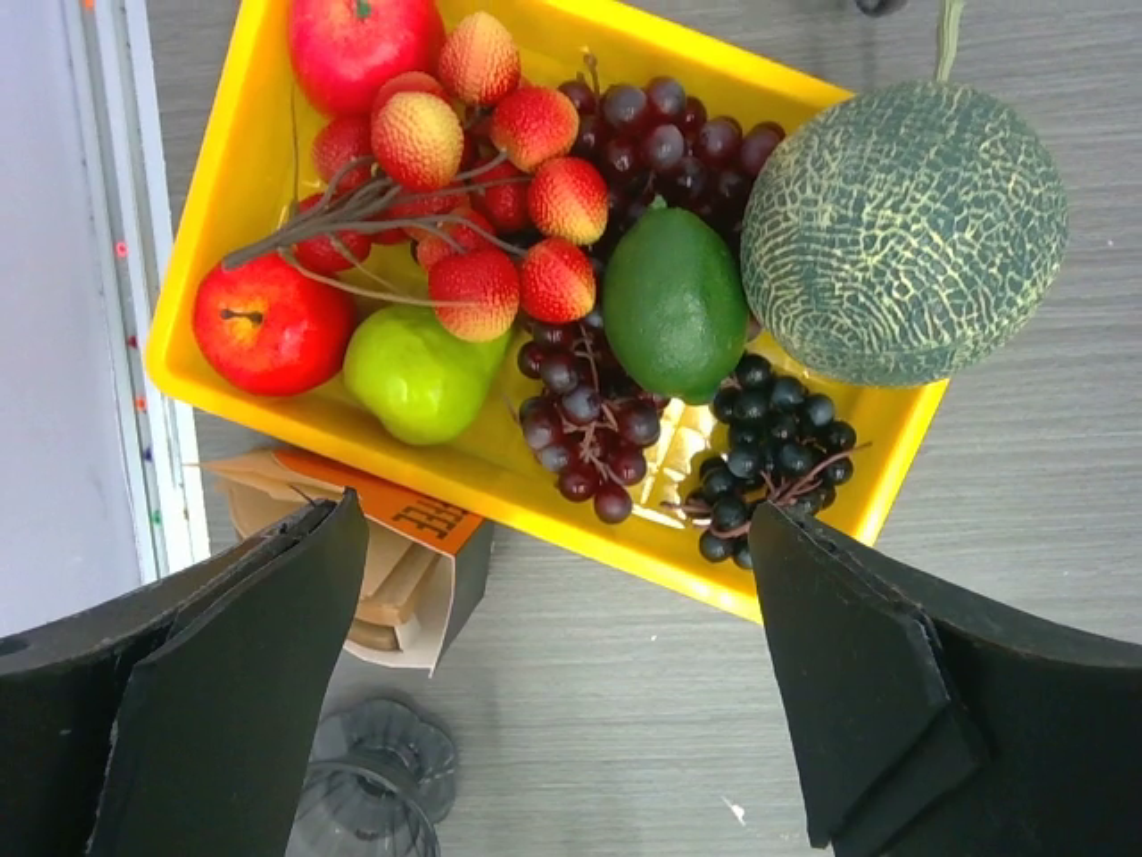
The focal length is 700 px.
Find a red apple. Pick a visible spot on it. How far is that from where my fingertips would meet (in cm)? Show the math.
Where the fingertips would meet: at (556, 518), depth ≈ 14.9 cm
Red apple: at (272, 325), depth ≈ 33.3 cm
Ahead = object depth - fingertip depth = 33.3 - 14.9 = 18.4 cm
Right of the fingertips ≈ -14.0 cm
Down from the fingertips ≈ -6.9 cm
Straight-line distance = √(ahead² + right² + down²) = √(18.4² + (-14.0)² + (-6.9)²) = 24.1 cm
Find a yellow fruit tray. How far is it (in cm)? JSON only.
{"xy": [486, 472], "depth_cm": 37.5}
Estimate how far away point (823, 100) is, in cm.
31.3
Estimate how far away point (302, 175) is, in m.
0.383
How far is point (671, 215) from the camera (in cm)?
30.4
